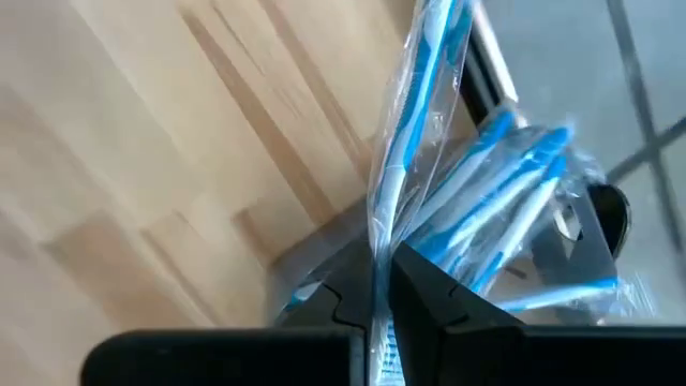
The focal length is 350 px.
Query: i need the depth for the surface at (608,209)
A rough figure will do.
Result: 27 cm
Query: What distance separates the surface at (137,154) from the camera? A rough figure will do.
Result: 20 cm
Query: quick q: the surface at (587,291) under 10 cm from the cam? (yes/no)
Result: No
